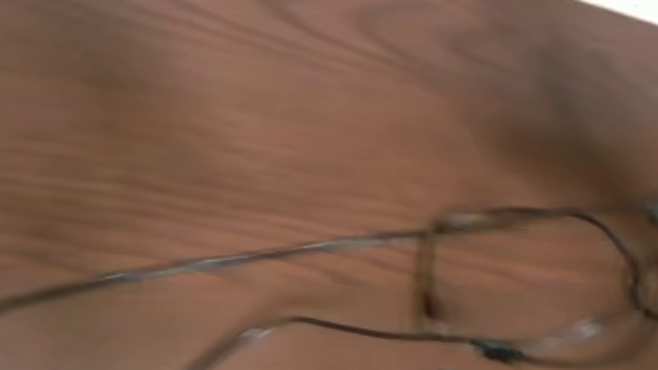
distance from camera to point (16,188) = 35cm.
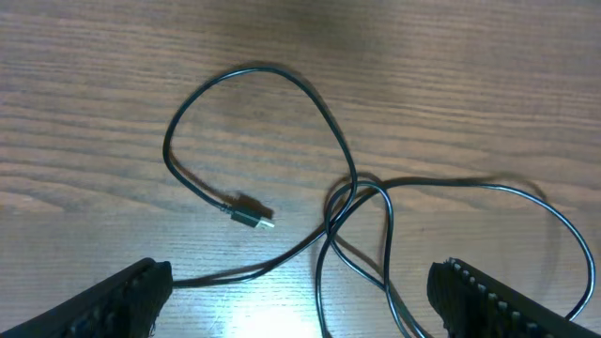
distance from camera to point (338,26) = 25cm.
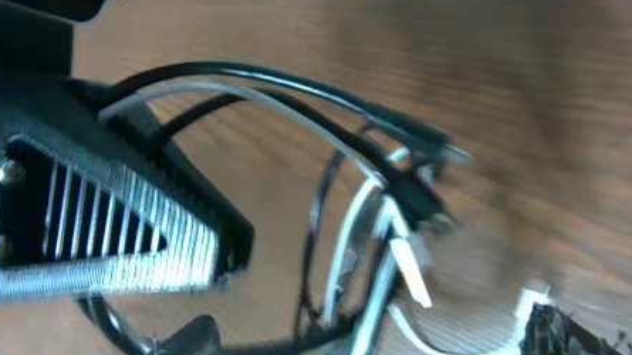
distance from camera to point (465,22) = 29cm.
